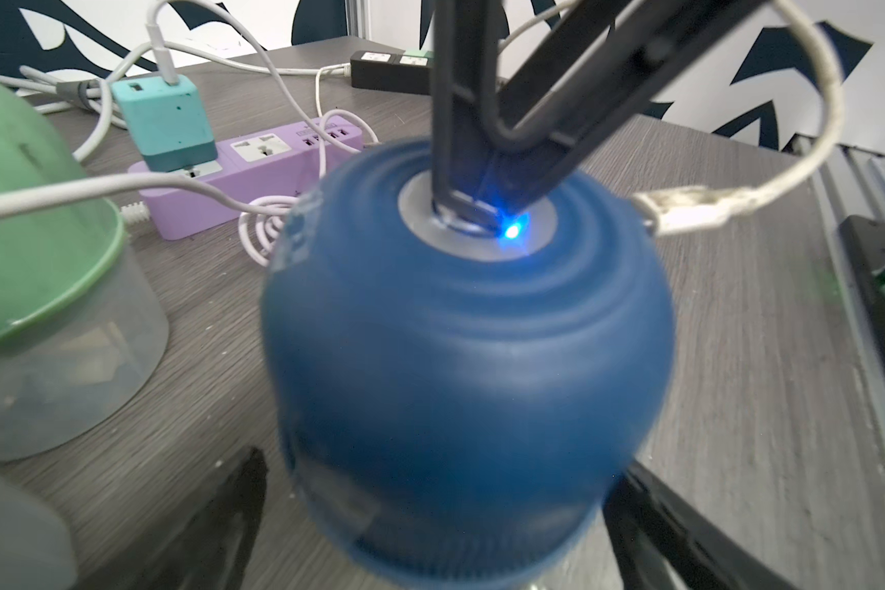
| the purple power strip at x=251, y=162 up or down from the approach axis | up |
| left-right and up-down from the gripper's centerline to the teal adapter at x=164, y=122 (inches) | 6.0 left, 2.8 up |
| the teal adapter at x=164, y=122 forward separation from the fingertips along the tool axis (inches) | 6.2 |
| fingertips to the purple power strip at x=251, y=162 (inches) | 8.6 |
